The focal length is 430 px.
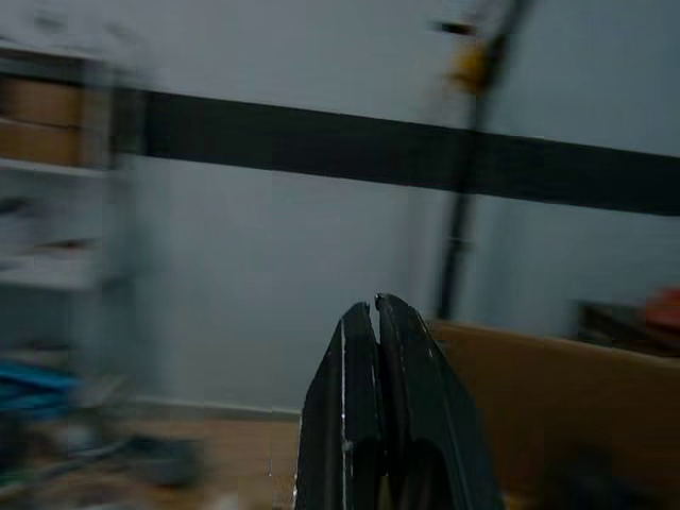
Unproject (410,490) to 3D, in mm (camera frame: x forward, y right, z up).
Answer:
(66, 11, -37)

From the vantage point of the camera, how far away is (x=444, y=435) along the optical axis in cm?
6.6

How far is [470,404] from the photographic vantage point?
7.4 centimetres

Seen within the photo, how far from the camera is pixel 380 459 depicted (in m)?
0.067

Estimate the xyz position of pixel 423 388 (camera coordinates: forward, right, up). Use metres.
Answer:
(0.072, 0.014, -0.023)

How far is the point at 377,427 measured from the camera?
68mm

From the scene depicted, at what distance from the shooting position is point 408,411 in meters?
0.068

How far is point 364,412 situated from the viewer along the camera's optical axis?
0.225 feet

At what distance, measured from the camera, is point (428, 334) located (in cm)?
8.7

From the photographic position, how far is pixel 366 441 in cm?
6.5

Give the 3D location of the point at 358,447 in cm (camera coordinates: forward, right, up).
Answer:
(6.5, 0.3, -3.0)

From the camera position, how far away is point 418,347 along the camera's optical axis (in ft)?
0.265
